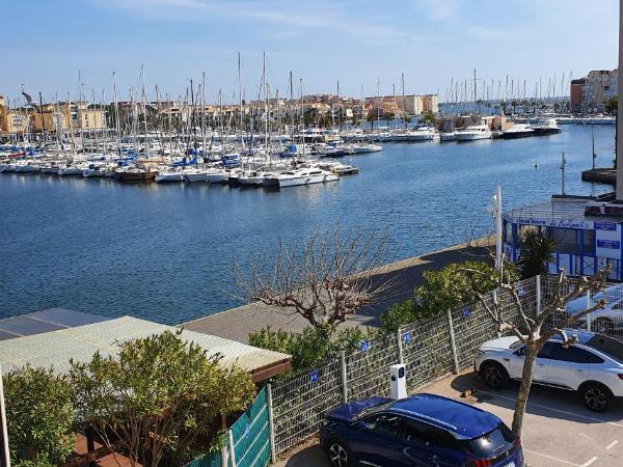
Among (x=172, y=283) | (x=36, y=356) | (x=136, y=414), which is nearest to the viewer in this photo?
(x=136, y=414)

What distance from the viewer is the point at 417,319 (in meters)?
16.5

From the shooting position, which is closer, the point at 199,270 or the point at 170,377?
the point at 170,377

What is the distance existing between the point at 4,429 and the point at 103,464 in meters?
4.88

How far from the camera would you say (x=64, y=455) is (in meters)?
8.27

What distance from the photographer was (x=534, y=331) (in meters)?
10.5

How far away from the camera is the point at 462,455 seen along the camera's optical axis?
386 inches

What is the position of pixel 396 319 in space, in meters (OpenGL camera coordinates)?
(1.79, -1.81, -15.77)

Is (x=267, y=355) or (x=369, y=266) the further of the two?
(x=369, y=266)

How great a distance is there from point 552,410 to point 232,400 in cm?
725

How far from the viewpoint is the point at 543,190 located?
73688 millimetres

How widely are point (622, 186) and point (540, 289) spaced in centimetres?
1091

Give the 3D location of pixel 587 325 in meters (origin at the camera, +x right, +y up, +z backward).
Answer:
(6.60, -2.20, -17.88)

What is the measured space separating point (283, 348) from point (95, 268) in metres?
33.0

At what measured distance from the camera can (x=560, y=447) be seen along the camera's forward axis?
492 inches

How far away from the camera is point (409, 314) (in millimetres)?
16094

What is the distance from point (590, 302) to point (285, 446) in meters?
9.45

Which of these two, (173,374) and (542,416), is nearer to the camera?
(173,374)

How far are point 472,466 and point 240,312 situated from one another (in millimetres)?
14456

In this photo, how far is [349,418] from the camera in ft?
38.1

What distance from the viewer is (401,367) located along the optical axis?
1332cm

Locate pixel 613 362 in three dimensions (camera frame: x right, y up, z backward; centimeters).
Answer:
(555, -238, -1373)

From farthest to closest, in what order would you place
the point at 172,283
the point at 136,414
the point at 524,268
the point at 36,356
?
1. the point at 172,283
2. the point at 524,268
3. the point at 36,356
4. the point at 136,414
